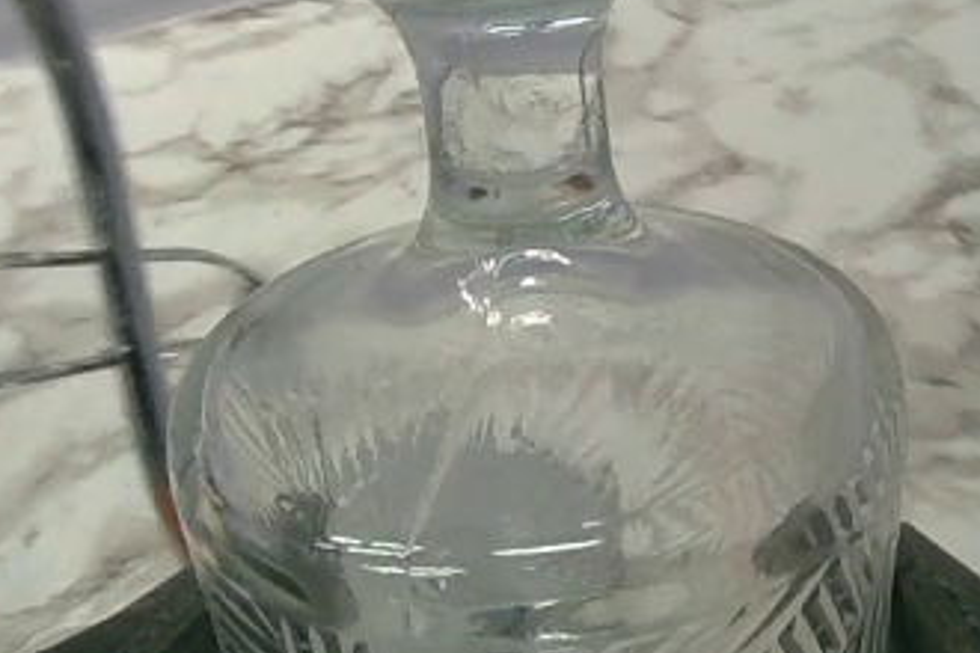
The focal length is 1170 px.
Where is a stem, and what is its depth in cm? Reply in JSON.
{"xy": [506, 84], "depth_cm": 9.1}
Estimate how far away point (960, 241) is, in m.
0.423
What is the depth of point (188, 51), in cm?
57.0
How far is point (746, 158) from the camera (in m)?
0.464
